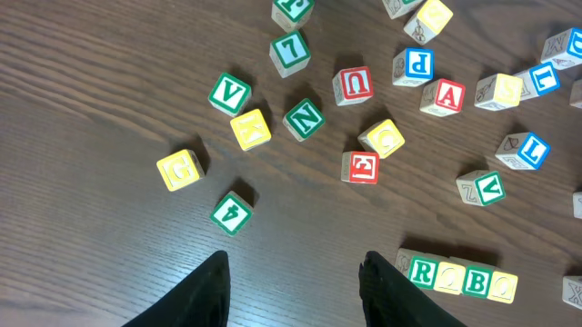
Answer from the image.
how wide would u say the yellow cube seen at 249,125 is 29 mm
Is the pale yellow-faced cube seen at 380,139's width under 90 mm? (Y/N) Y
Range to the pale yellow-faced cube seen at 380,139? 290 mm
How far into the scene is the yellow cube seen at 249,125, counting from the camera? 275 mm
